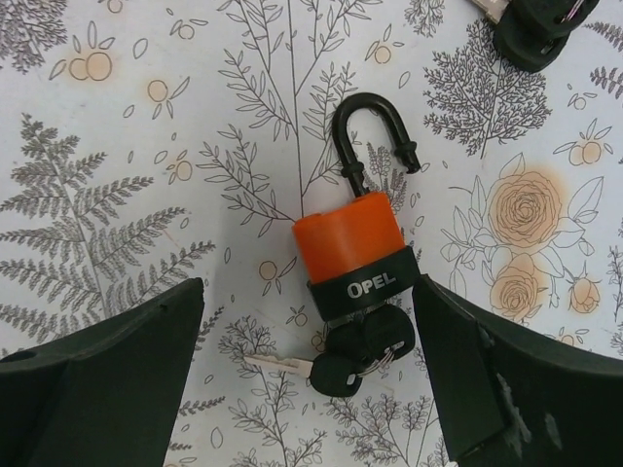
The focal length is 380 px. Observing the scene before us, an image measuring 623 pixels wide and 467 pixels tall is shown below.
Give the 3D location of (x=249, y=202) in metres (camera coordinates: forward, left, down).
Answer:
(0.166, 0.027, -0.015)

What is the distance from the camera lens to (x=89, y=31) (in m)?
0.150

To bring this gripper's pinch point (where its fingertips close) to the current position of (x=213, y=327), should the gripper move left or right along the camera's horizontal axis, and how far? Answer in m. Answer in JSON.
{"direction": "left", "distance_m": 0.043}

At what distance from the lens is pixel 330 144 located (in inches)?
6.61

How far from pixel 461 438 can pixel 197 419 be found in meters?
0.122

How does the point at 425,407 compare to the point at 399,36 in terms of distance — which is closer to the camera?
the point at 399,36

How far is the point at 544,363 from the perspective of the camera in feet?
0.228

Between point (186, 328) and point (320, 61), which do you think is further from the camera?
point (320, 61)

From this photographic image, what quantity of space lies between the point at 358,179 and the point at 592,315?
14.6 centimetres

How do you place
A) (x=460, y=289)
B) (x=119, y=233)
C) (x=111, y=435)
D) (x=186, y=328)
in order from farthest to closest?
(x=460, y=289) > (x=119, y=233) > (x=186, y=328) > (x=111, y=435)

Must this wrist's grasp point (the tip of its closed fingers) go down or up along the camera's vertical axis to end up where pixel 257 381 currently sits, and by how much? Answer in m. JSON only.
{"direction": "down", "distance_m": 0.048}

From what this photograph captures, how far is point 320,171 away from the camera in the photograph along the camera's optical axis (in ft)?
0.554

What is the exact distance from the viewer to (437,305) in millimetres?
123

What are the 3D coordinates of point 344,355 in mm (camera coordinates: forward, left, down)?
(170, -14, 53)

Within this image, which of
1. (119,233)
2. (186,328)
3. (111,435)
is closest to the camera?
(111,435)

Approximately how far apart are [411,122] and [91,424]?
158mm

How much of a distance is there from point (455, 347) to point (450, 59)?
0.129 m

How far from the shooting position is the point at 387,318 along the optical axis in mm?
164

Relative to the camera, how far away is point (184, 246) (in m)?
0.165

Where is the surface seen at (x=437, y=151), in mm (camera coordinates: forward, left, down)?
(175, -58, -40)

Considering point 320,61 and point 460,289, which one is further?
point 460,289

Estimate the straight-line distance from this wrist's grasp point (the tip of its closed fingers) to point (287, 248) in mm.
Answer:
28

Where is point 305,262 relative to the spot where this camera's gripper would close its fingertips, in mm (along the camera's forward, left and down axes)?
(8, 1, -9)

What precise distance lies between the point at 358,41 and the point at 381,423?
0.179 metres

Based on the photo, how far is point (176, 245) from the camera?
164mm

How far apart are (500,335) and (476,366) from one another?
11 millimetres

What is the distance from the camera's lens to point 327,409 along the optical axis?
183 mm
